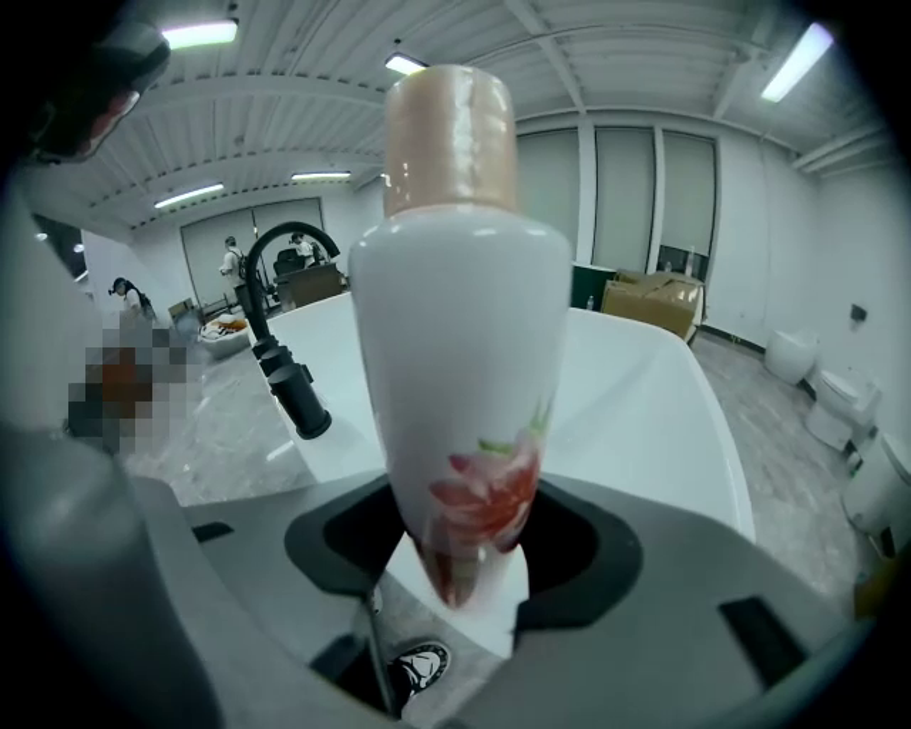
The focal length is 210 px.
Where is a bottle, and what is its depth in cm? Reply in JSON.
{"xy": [460, 285], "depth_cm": 5.4}
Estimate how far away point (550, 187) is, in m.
2.741
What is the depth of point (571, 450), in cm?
67.8
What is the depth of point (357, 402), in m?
1.115
